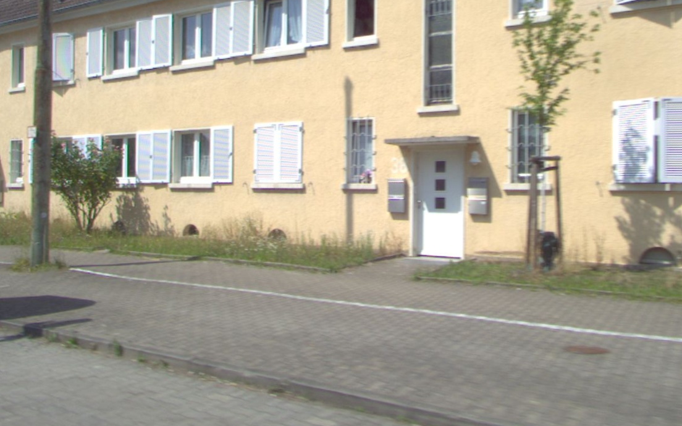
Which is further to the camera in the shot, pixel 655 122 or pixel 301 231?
pixel 301 231

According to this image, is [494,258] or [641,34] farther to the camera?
[494,258]

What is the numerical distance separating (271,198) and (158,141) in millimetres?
3897

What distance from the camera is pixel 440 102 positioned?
11888 mm

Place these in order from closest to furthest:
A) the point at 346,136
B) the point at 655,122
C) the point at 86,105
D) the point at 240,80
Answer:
the point at 655,122, the point at 346,136, the point at 240,80, the point at 86,105

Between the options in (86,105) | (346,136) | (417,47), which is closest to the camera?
(417,47)

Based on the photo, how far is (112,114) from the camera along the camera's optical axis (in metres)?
16.8

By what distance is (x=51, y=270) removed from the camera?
9.99 meters

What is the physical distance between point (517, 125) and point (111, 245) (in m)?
8.80

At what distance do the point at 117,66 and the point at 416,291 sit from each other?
1284 centimetres

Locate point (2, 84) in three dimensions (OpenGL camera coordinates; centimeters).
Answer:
(-1090, 399, -1955)

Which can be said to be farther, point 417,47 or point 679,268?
point 417,47

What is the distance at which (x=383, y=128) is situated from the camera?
12455 mm

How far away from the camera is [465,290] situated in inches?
323

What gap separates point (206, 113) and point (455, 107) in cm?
654

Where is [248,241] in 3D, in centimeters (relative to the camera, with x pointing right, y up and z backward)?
(-178, -53, -1170)

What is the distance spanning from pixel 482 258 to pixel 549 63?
12.7 ft

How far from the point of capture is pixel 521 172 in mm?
11234

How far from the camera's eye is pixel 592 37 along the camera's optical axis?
1030cm

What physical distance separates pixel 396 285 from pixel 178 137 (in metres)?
9.06

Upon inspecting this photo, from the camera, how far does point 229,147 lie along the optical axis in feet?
47.8

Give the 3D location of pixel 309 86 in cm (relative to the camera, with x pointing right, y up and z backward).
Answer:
(-70, 269, -1332)

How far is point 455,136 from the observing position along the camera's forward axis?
440 inches
